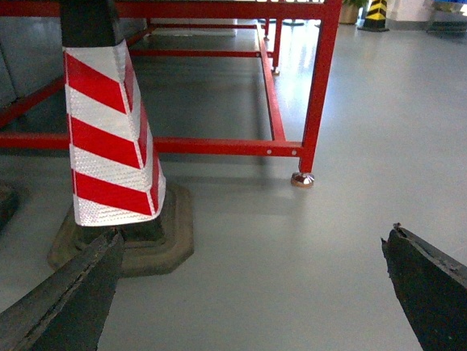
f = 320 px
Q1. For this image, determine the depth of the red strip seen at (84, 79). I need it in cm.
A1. 65.0cm from the camera.

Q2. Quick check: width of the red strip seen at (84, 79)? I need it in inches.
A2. Something like 2.1in.

